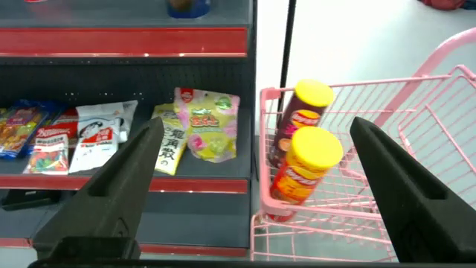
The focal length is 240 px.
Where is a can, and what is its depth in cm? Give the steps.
Position in the image: (314, 153)
Edges: (284, 157), (324, 174)
Size in pixels = sqrt((324 - 284)^2 + (174 - 157)^2) = 43 px
Physical size: about 5.8 cm
Depth = focal length * physical size / size in pixels = 240 * 5.8 / 43 = 32.4 cm
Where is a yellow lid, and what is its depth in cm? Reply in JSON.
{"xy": [313, 91], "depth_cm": 42.3}
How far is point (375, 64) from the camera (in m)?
2.028
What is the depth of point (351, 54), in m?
2.121
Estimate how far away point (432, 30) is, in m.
2.360
